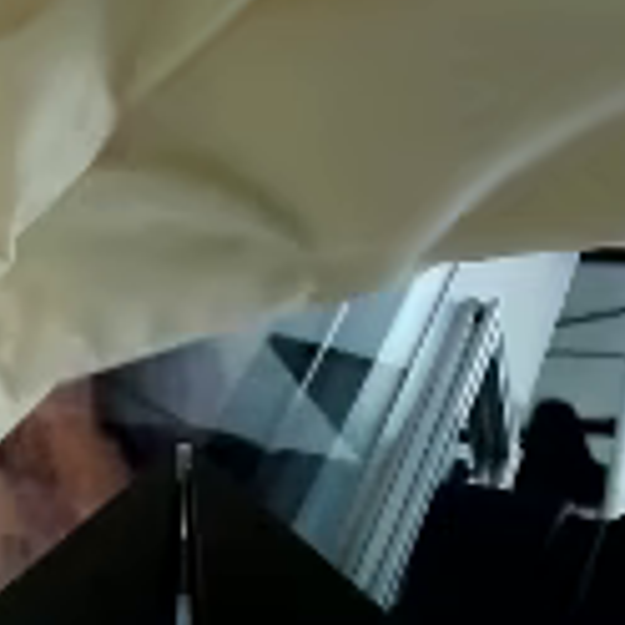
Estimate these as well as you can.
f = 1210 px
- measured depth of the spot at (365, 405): 25.3 in.
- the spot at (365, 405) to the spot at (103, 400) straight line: 9.2 in.
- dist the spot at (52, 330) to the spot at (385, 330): 12.4 in.
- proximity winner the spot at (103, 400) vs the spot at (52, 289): The spot at (52, 289).
